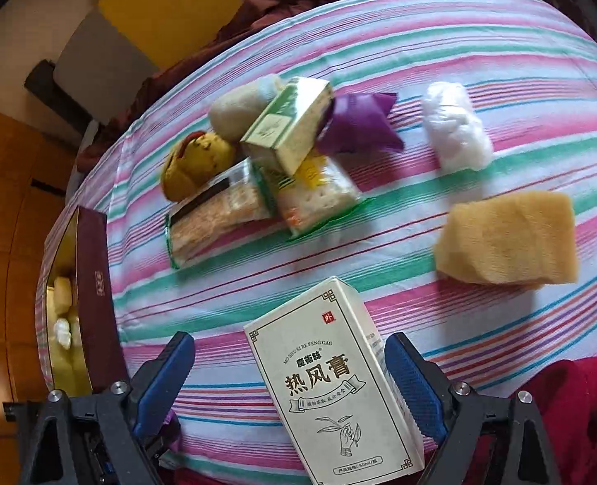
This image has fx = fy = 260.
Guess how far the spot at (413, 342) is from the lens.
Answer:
I'd estimate 12.8 centimeters.
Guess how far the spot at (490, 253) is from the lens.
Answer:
I'd estimate 7.8 centimeters.
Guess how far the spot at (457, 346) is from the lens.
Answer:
I'd estimate 11.7 centimeters.
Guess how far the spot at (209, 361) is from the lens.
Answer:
I'd estimate 17.5 centimeters.
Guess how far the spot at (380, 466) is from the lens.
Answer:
I'd estimate 7.2 centimeters.
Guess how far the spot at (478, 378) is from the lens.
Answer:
I'd estimate 10.5 centimeters.
